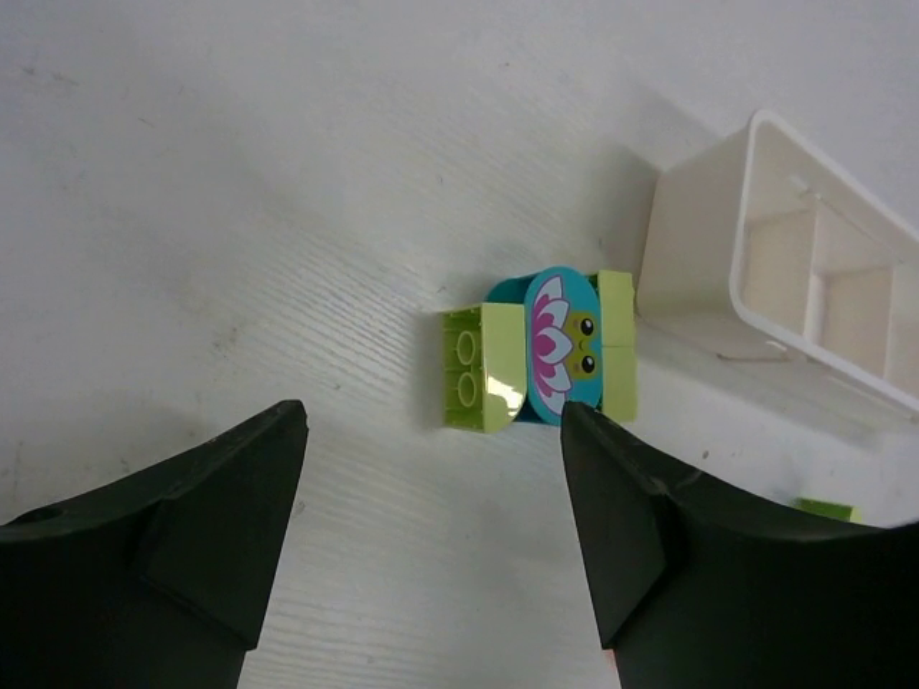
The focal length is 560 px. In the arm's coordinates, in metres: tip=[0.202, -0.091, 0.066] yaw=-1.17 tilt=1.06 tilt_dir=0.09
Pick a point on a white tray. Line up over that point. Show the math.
White tray: pixel (689, 259)
Going straight down, the gripper lands at: (358, 411)
Gap right in the picture: about 0.140 m
Gap up in the picture: about 0.066 m
Picture right, in the arm's axes = (cos(yaw), sin(yaw)) = (cos(-1.17), sin(-1.17)) = (0.390, -0.921)
Picture up, in the arm's axes = (-sin(yaw), cos(yaw)) = (0.921, 0.390)
Move = gap right * picture right + gap up * picture up = 0.140 * (0.390, -0.921) + 0.066 * (0.921, 0.390) = (0.115, -0.103) m
New position = tip + move = (0.202, -0.091) + (0.115, -0.103) = (0.317, -0.194) m
Distance to move = sqrt(0.115^2 + (-0.103)^2) = 0.154 m
Already lined up (within 0.02 m)? 0.154 >= 0.02, so no
